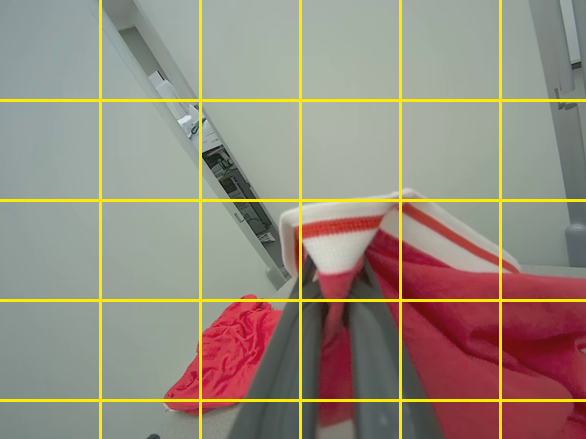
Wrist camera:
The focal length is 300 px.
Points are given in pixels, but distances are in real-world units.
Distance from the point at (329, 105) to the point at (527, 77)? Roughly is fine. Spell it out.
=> forty centimetres
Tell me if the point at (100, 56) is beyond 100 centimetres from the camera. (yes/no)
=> no
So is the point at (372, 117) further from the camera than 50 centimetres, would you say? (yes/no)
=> yes
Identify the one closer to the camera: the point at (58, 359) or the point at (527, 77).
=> the point at (527, 77)
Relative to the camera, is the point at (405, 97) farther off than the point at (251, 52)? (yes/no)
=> no
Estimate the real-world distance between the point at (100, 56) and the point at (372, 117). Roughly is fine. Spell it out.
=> sixty-five centimetres
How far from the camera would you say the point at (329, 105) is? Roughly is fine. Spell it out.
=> seventy-two centimetres
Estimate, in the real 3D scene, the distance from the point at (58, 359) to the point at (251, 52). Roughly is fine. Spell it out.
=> eighty-five centimetres
